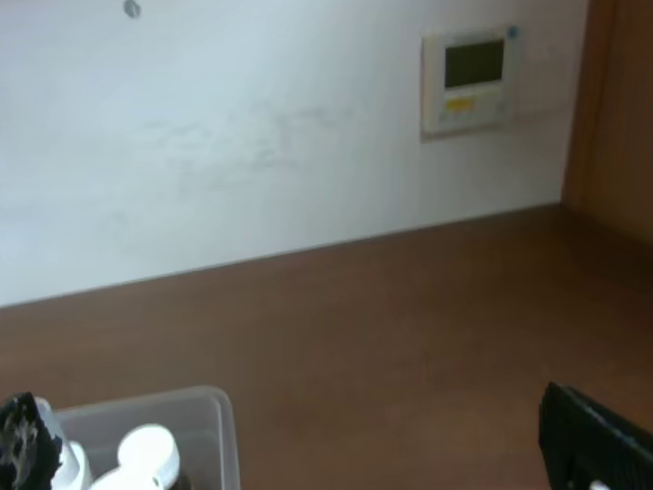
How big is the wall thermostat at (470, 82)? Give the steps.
Actual size ≈ 12.1 cm
Endpoints: (470, 31), (470, 128)
Size in pixels = 128 − 31 = 97 px
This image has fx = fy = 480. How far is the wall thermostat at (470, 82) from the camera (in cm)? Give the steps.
Depth = focal length × actual size / size in pixels = 480 × 12.1 / 97 = 59.9 cm
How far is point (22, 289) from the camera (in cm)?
64.9
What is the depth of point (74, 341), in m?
0.552
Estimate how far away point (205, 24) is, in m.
0.549
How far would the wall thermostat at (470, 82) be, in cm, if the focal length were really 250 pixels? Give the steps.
Depth = focal length × actual size / size in pixels = 250 × 12.1 / 97 = 31.2 cm
